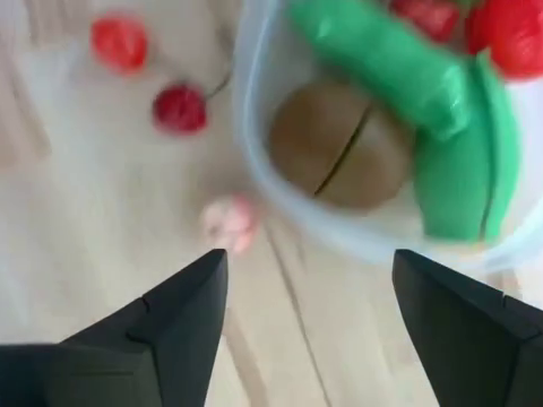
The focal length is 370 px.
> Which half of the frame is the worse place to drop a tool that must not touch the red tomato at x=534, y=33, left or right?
right
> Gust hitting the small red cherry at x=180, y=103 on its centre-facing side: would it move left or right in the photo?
left
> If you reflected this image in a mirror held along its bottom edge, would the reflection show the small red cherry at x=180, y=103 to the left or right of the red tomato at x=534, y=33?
left
